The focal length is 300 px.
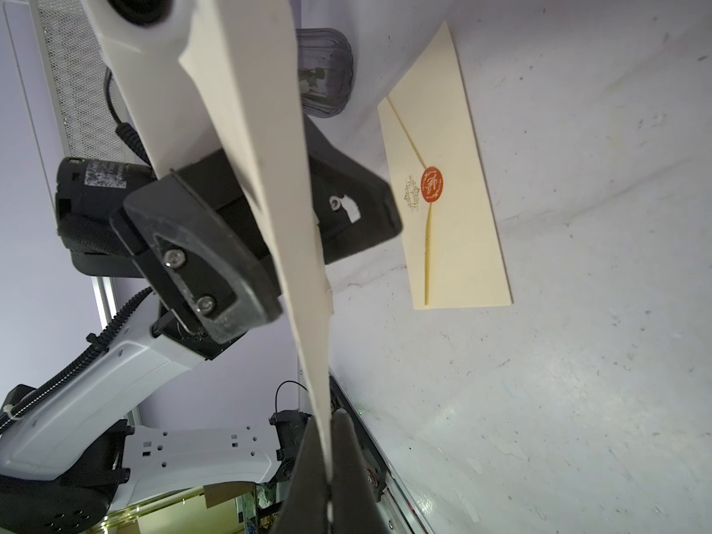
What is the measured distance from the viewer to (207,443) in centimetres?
37.5

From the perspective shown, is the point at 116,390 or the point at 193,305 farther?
the point at 116,390

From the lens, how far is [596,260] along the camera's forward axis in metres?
0.186

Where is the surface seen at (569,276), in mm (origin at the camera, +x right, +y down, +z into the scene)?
(130, 5, 199)

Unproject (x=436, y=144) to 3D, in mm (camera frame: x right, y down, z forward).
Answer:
(71, -104, 278)

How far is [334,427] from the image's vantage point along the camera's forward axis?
0.283 feet

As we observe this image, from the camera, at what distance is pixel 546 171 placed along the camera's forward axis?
20.3 cm

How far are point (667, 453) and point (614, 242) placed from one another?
0.336 feet

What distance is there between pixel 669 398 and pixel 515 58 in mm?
202

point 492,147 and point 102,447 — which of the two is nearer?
point 492,147

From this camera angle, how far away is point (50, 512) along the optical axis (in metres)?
0.249

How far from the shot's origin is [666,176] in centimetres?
15.7

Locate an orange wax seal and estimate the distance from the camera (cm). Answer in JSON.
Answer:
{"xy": [432, 184], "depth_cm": 28.7}

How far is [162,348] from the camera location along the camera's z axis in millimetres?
227

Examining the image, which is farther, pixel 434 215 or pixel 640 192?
pixel 434 215

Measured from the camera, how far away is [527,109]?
20.8 cm

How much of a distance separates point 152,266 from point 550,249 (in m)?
0.232

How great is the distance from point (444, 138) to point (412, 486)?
0.372m
